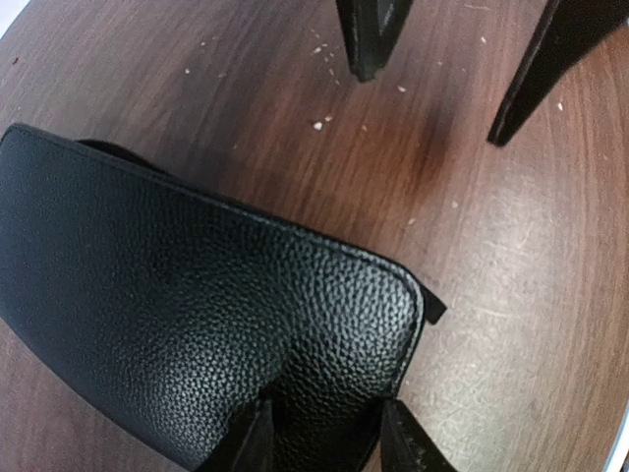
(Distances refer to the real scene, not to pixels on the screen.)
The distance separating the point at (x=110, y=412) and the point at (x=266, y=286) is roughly 81 mm.
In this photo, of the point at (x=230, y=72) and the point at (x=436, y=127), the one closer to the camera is the point at (x=436, y=127).
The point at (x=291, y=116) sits 146 mm from the camera.
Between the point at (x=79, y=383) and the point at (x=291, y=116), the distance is 149 mm.
